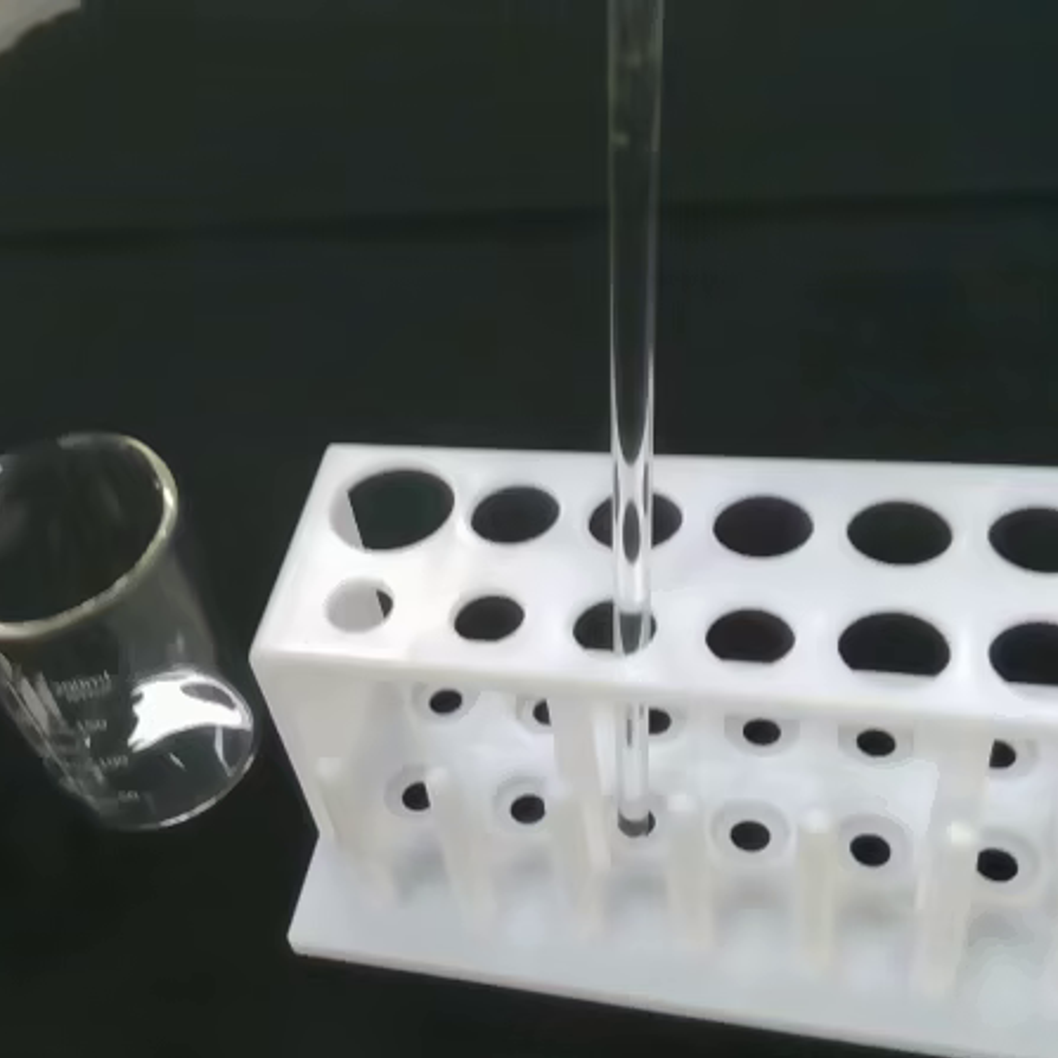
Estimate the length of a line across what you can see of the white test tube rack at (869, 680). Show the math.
Real size ≈ 13.2 cm
Edge pixels: (672, 1012), (690, 461)
Size in pixels = √((690 - 672)² + (1012 - 461)²) = 551 px
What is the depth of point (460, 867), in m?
0.365
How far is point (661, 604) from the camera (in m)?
0.320
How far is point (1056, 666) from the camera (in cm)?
38.6
